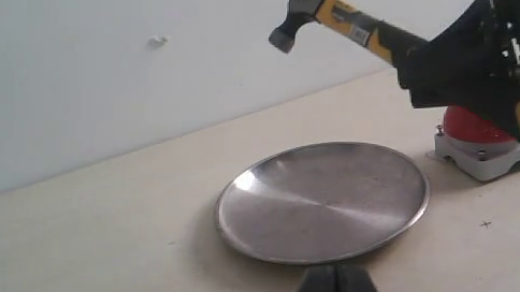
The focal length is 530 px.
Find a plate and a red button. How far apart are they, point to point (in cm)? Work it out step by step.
Plate: pixel (320, 201), depth: about 52.0 cm
Red button: pixel (471, 127), depth: about 51.1 cm
Difference across the image: about 16.2 cm
Depth difference = 52.0 - 51.1 = 0.9 cm
Distance = sqrt(difference across the image^2 + depth difference^2) = sqrt(16.2^2 + 0.9^2) = 16.2 cm
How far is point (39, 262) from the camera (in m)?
0.504
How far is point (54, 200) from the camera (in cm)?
60.6
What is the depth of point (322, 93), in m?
0.774
